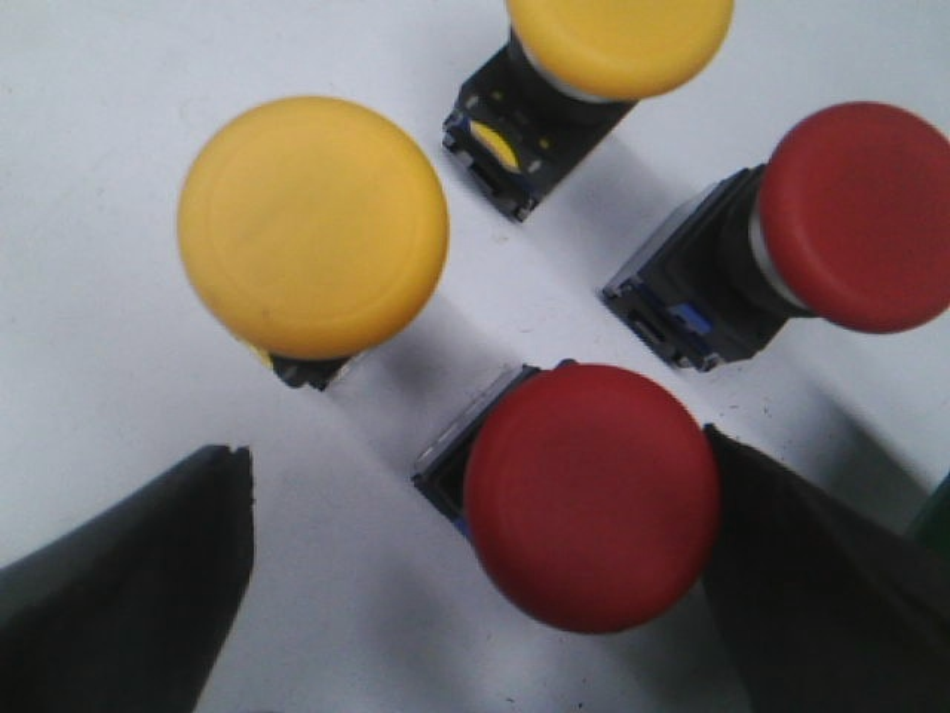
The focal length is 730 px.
Suppose the picture is shown in a mirror. Does the yellow button at x=313, y=226 then appear on the right?
Answer:
yes
If you pan a magnifier upward starting at the photo's bottom edge, which of the yellow button at x=313, y=226 or the red button at x=593, y=498 does it pass over first?
Answer:
the red button
Does nudging the red button at x=593, y=498 on its left side, as the camera sees it, move it closer or farther, relative to the yellow button at x=313, y=226?
Answer:
farther
Reading the photo as a north-up map, which of the yellow button at x=313, y=226 or the red button at x=593, y=498 would you reach first when walking in from its northern edge?
Answer:
the yellow button
